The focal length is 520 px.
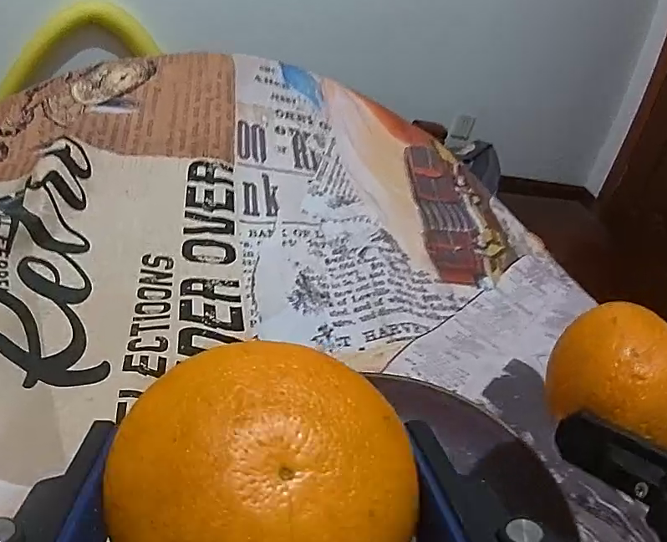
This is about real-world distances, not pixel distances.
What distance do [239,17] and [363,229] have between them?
3.616ft

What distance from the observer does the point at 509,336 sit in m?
0.350

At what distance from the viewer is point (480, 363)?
31.3 cm

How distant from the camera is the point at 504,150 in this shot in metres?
1.949

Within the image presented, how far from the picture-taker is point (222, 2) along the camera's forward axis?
122.2cm

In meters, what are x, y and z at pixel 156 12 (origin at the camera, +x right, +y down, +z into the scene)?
(-0.440, -0.686, 1.170)

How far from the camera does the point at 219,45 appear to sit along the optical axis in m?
1.301

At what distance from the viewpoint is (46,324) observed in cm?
26.7

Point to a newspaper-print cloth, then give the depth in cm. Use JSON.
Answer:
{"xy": [62, 262], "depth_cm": 32.2}

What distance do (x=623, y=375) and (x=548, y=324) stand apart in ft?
0.806

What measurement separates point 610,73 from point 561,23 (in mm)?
410

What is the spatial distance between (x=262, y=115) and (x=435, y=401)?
0.376m

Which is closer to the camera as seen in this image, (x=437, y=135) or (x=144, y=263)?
(x=144, y=263)

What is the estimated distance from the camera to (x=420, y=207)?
1.594 ft

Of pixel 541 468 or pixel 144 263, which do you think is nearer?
pixel 541 468

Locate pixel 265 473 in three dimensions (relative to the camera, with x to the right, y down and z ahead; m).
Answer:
(-0.010, 0.033, 0.078)

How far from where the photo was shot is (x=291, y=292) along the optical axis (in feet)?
1.154

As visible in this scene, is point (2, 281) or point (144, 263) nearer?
point (2, 281)
